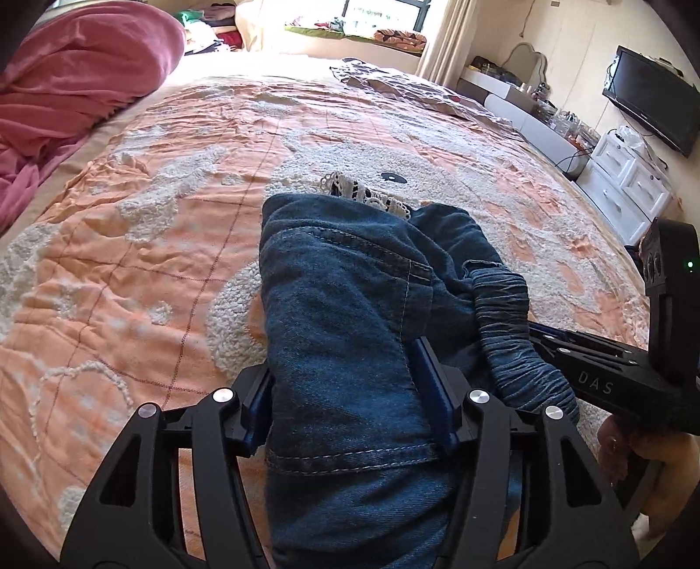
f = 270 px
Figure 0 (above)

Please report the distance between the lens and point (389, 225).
13.5 centimetres
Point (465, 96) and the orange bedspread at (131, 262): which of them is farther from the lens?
Point (465, 96)
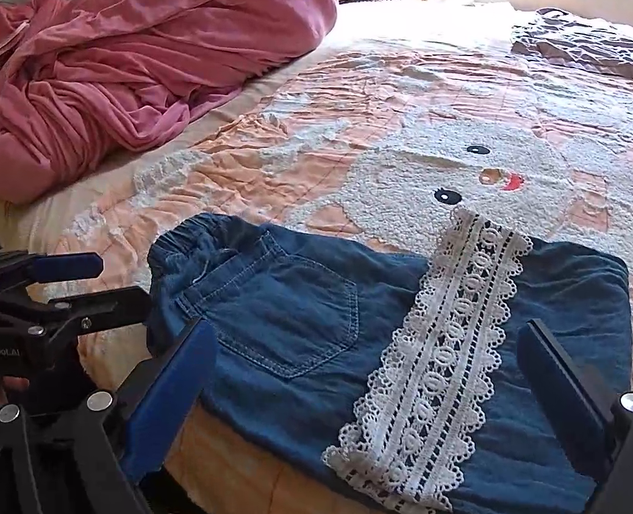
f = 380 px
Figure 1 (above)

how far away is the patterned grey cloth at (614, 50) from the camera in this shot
66.8 centimetres
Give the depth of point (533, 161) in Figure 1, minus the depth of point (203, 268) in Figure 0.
21.6 centimetres
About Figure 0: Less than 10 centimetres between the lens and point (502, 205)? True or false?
False
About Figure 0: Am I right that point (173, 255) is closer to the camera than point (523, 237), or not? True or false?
True
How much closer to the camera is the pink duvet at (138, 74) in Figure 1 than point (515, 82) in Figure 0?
108.9 centimetres
